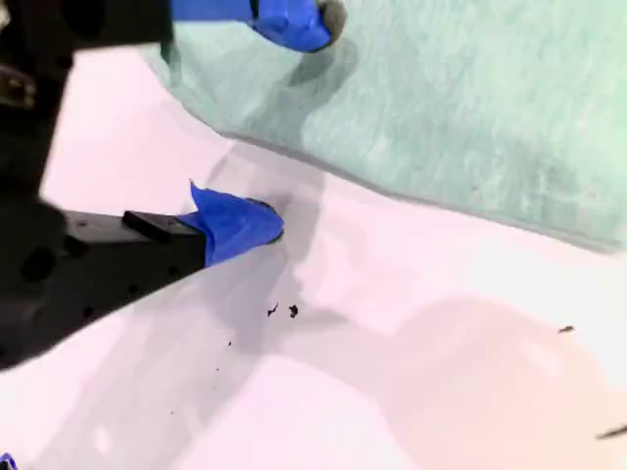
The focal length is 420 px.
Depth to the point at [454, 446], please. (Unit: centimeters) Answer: 9.8 centimeters.
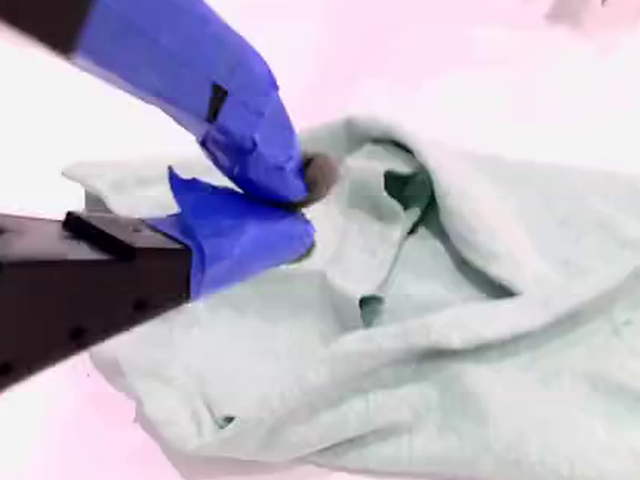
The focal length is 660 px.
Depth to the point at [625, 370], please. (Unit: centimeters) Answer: 16.1 centimeters.
